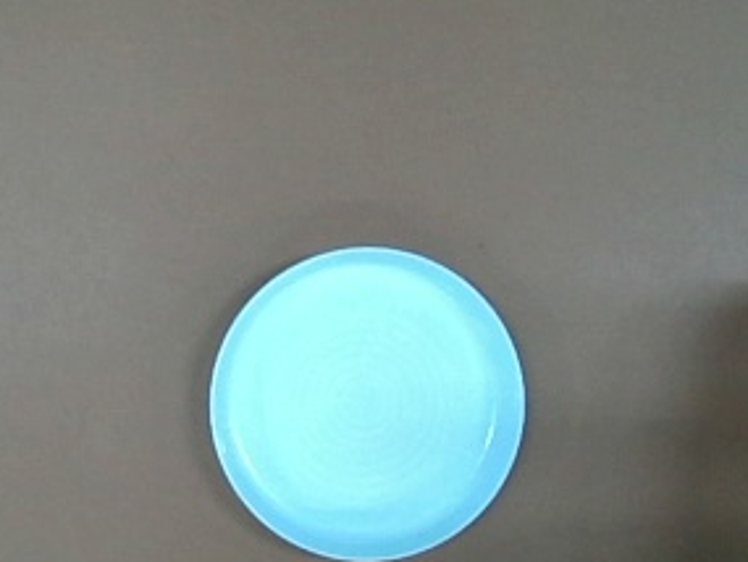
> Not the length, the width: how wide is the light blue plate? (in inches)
7.3
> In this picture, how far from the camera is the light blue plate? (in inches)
24.2
